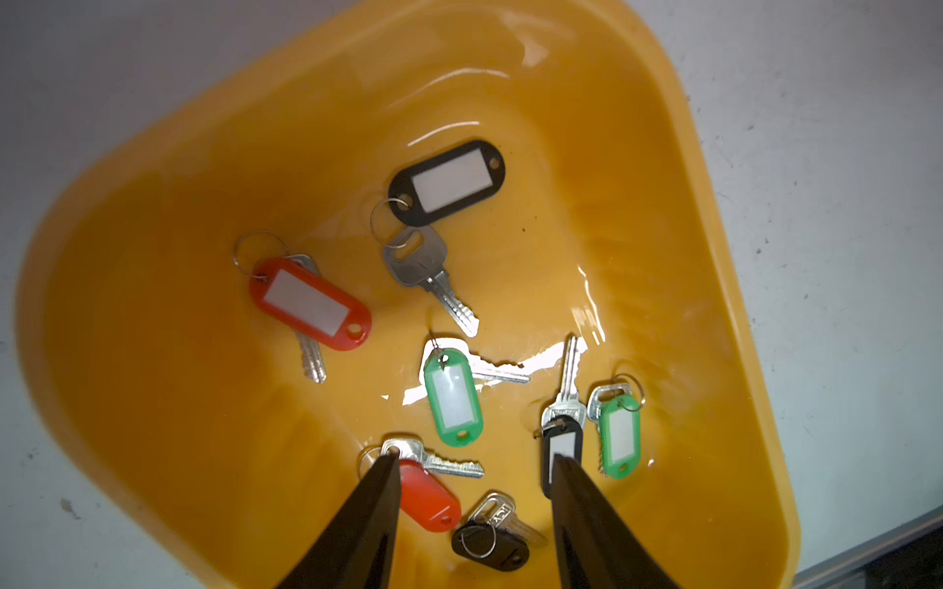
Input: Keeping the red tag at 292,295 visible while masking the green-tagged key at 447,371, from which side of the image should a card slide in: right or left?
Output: right
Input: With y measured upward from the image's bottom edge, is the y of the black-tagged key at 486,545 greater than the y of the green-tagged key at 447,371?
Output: no
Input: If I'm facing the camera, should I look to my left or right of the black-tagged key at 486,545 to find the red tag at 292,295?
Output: right
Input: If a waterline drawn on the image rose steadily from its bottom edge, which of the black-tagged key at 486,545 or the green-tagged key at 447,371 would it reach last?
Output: the green-tagged key
